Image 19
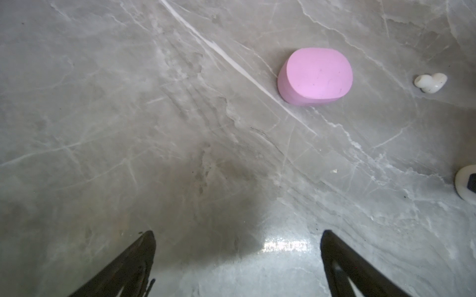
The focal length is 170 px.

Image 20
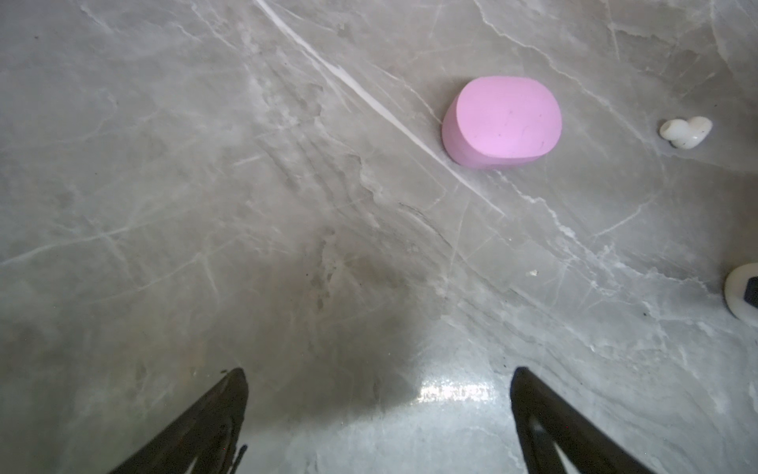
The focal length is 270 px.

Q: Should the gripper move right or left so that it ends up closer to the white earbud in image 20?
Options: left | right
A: right
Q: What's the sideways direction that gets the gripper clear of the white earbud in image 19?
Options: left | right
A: left
